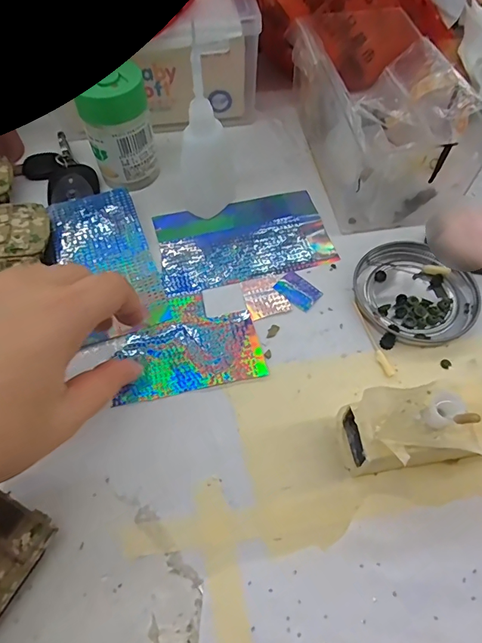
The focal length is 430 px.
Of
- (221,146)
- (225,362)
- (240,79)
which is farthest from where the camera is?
(240,79)

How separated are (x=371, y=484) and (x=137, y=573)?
12.6 cm

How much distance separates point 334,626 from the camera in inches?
7.66

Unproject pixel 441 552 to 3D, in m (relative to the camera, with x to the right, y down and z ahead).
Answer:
(0.098, 0.113, 0.209)

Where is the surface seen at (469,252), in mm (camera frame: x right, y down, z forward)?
(156, -47, 291)

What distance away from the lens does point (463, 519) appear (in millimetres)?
217

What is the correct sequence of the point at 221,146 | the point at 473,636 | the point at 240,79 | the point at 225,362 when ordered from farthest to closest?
1. the point at 240,79
2. the point at 221,146
3. the point at 225,362
4. the point at 473,636

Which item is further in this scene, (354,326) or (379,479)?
(354,326)

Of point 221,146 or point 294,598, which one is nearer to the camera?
point 294,598

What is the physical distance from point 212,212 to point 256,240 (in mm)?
43

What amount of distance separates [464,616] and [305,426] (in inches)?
4.36

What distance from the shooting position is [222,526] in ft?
0.709

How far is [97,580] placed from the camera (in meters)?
0.206

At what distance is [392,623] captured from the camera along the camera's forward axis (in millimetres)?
194

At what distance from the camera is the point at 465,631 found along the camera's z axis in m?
0.193

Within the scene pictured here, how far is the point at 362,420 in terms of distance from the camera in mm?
204

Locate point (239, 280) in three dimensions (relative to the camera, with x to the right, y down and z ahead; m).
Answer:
(-0.001, -0.029, 0.297)

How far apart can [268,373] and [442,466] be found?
108 mm

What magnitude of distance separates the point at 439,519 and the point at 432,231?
0.192 metres

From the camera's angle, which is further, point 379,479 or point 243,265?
point 243,265

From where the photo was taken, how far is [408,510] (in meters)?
0.219

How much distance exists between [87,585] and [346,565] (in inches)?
4.92

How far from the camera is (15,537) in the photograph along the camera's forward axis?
192 millimetres
